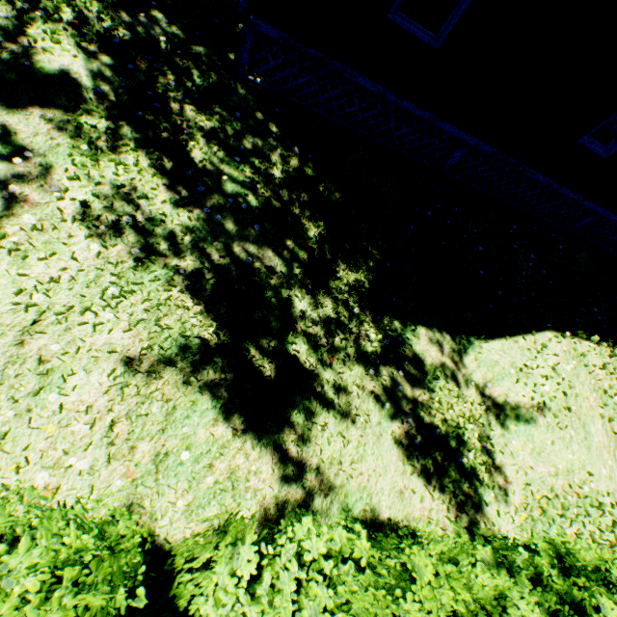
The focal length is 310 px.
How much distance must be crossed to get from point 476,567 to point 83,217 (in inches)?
211

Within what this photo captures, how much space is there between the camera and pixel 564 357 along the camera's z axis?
608 centimetres

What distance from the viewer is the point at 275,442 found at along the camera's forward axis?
372 centimetres

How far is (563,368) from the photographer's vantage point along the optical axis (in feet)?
19.4

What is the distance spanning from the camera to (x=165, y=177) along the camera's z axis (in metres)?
4.41

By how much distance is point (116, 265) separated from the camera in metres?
3.69

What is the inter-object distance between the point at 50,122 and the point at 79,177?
0.96 m

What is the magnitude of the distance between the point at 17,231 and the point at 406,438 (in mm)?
5497

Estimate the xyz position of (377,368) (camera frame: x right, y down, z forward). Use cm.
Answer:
(104, 91, 466)

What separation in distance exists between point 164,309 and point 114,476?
5.88ft

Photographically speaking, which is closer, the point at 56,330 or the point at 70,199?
the point at 56,330

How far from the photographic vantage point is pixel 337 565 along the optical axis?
6.63 feet

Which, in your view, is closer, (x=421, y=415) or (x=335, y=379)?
(x=335, y=379)

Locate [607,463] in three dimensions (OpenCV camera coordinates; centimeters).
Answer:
(525, 271, 541)

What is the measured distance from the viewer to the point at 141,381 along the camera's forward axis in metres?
3.38

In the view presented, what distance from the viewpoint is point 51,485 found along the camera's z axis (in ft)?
9.16

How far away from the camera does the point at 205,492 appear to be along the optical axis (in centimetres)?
325

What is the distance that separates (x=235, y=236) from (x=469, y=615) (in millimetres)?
4597

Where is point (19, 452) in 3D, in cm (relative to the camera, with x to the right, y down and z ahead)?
(-261, 130, 279)

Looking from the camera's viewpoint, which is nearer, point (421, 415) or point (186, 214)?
point (186, 214)

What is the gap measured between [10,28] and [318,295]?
5717mm

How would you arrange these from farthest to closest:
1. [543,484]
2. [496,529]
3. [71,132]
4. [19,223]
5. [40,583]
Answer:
1. [543,484]
2. [496,529]
3. [71,132]
4. [19,223]
5. [40,583]

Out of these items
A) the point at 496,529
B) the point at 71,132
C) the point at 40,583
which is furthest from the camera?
the point at 496,529
